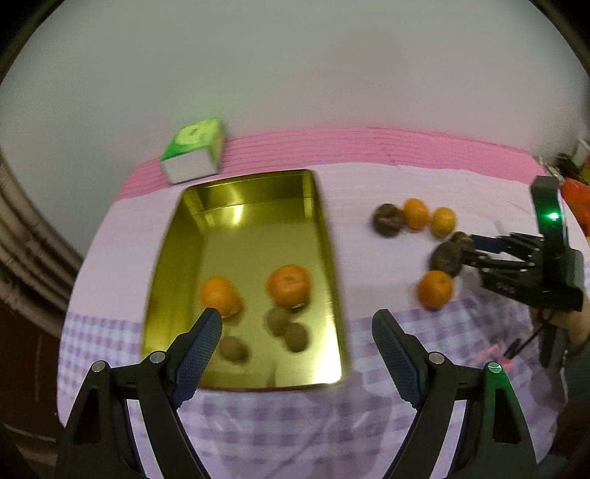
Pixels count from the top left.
Depth of the point at (202, 95) minus depth of the point at (365, 207)?
(a) 5.1 centimeters (b) 11.9 centimeters (c) 3.3 centimeters (d) 7.8 centimeters
Answer:
(a) 5.1 centimeters
How far off is the green box at (193, 150) from whoever took this picture?
(a) 12.3 centimeters (b) 31.4 centimeters (c) 19.6 centimeters (d) 50.1 centimeters
Answer:
(b) 31.4 centimeters
Of the point at (364, 207) and the tin at (173, 265), which is a longer way from the camera?
(a) the point at (364, 207) (b) the tin at (173, 265)
Answer:
(a) the point at (364, 207)
depth of the point at (330, 243)
(a) 12.0 centimeters (b) 20.2 centimeters (c) 7.2 centimeters
Answer:
(b) 20.2 centimeters
Is the point at (354, 427) farther from the camera than the point at (391, 101), or is it the other way around?
(a) the point at (391, 101) (b) the point at (354, 427)
Answer:
(a) the point at (391, 101)
